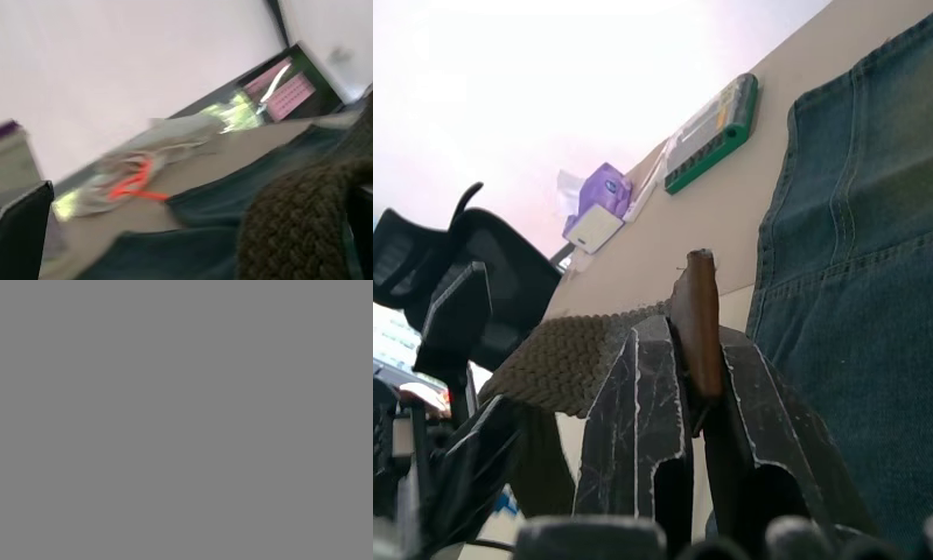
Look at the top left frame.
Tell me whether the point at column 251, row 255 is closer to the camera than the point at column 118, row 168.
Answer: Yes
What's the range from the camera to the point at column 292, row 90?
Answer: Depth: 114.8 centimetres.
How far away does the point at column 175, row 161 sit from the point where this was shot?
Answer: I'd say 75.0 centimetres.
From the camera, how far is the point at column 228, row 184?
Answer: Somewhere near 54.7 centimetres.
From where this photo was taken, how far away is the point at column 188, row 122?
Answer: Estimated at 80.8 centimetres.
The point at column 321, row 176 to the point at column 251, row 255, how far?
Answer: Around 2.4 centimetres.
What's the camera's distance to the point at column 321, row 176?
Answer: About 9.5 centimetres from the camera.
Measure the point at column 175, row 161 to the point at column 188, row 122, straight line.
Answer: Around 9.4 centimetres.
